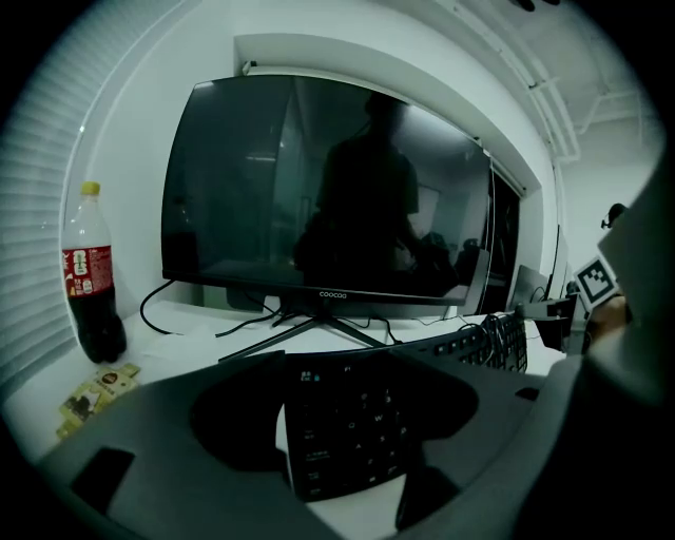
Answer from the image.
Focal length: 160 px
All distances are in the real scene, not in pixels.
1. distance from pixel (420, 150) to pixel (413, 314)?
Roughly 40.8 centimetres
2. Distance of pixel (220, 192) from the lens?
Roughly 18.9 centimetres
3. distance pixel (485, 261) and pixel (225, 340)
Roughly 77.1 centimetres
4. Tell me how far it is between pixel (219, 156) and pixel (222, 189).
Roughly 5.2 centimetres
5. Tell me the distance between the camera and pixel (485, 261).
Roughly 44.3 centimetres
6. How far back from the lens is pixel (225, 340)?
Roughly 23.8 centimetres
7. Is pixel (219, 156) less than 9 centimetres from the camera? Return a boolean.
False
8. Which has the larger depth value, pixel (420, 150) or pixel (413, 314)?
Pixel (413, 314)
